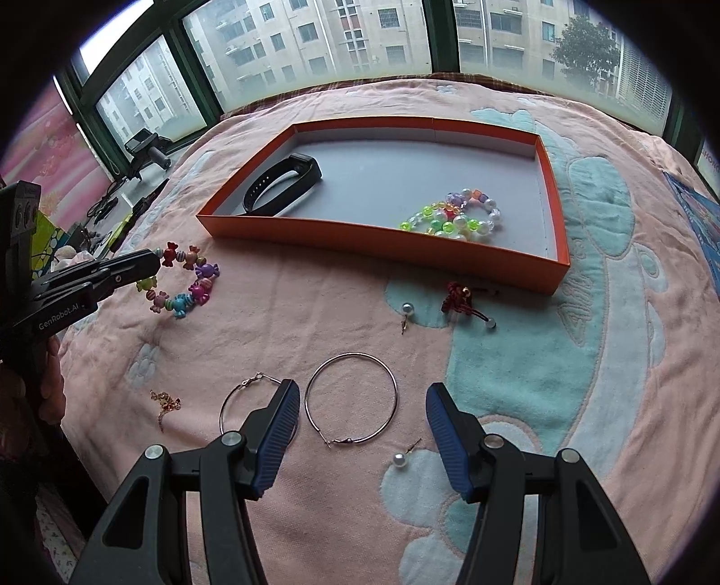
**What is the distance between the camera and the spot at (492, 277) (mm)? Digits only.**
153

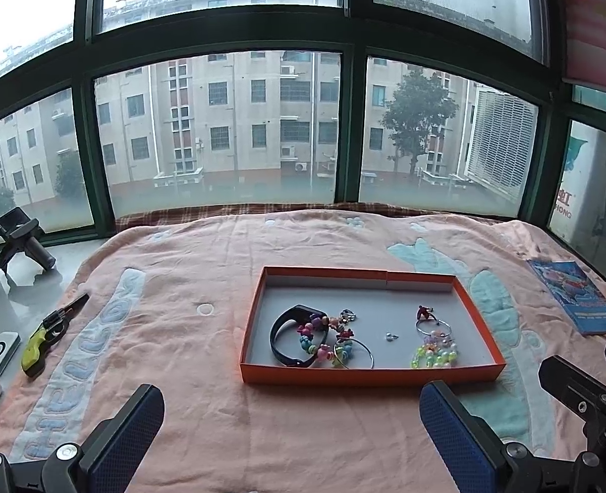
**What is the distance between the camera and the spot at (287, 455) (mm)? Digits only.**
225

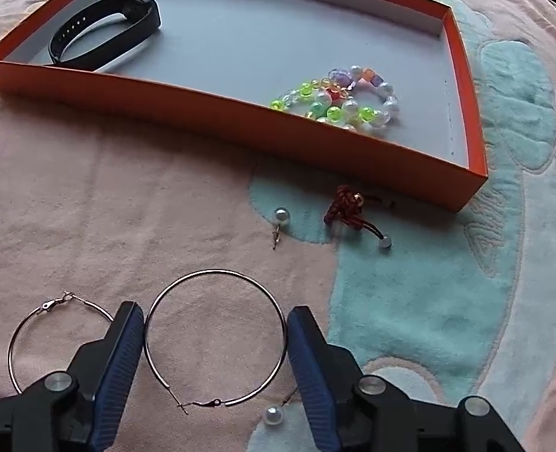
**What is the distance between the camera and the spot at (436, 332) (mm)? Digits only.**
145

